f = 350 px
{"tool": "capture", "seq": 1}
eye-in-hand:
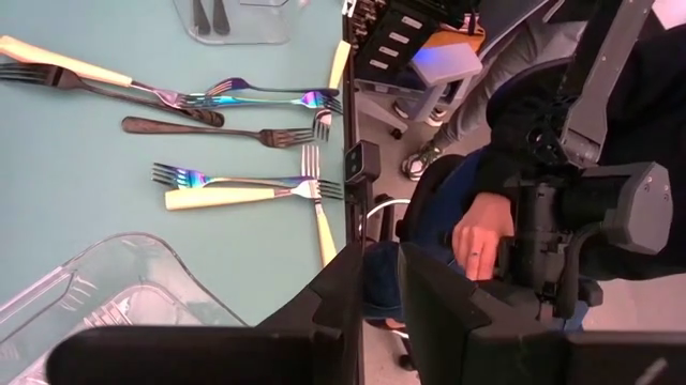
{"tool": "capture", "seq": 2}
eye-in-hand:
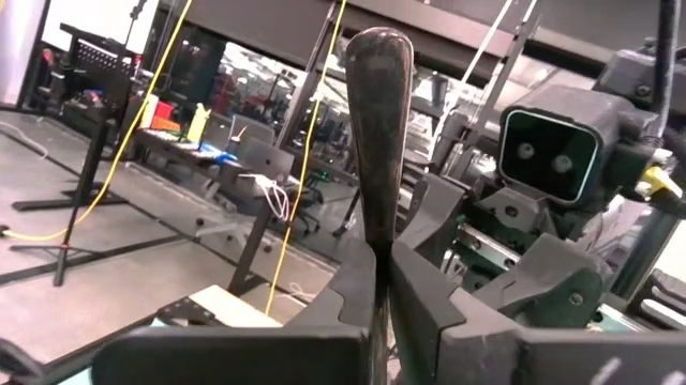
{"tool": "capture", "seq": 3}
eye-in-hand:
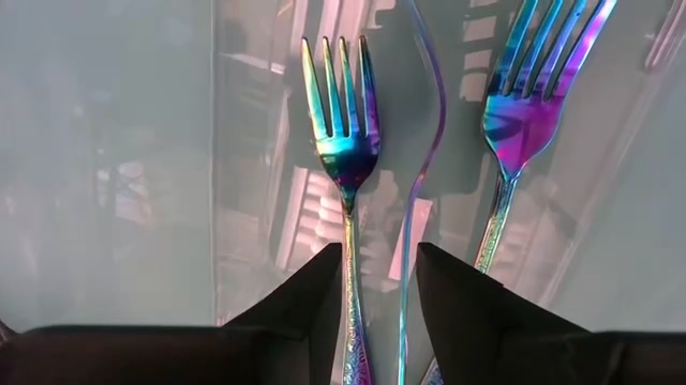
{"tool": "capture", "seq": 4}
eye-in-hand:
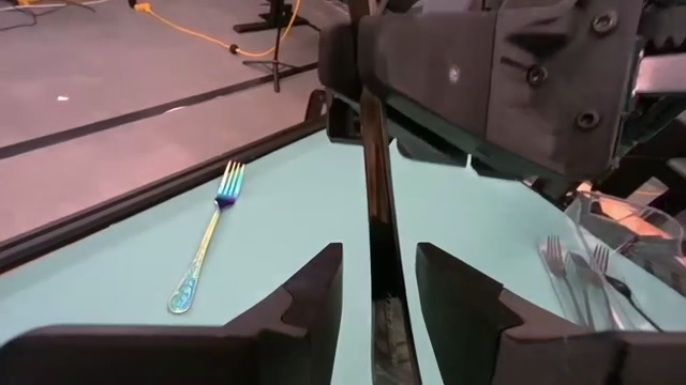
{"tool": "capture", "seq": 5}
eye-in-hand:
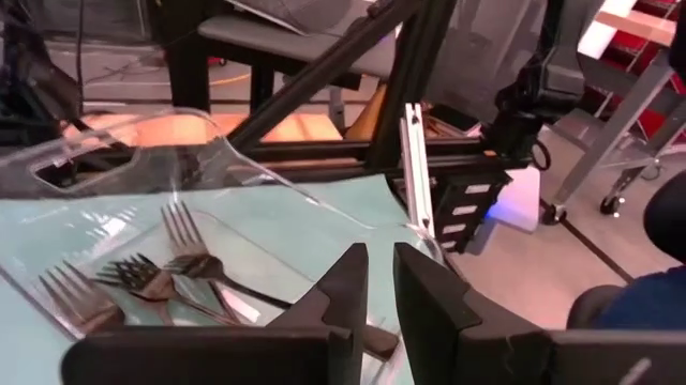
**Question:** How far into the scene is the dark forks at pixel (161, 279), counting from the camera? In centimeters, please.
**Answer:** 27.3

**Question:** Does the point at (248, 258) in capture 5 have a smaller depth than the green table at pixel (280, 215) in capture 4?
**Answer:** Yes.

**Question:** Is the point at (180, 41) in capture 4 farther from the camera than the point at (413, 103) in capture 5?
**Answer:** Yes.

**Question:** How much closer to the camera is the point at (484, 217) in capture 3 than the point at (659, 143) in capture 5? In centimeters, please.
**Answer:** 188.2

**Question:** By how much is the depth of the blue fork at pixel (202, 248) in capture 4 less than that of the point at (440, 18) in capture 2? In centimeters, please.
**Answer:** 249.7

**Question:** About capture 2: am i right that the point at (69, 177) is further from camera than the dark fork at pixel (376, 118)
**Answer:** Yes.

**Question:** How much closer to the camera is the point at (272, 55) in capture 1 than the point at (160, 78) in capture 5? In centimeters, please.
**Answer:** 166.4

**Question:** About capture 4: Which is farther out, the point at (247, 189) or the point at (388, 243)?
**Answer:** point at (247, 189)

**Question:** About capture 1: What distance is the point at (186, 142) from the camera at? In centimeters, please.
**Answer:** 38.0

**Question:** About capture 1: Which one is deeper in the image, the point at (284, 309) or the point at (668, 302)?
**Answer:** point at (668, 302)

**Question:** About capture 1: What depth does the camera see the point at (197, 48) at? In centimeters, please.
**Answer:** 43.3

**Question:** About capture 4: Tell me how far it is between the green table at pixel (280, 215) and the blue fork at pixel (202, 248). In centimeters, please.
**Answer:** 10.4

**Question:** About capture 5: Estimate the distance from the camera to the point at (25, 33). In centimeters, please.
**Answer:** 25.2

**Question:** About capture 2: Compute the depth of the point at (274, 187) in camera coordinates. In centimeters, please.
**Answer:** 193.8

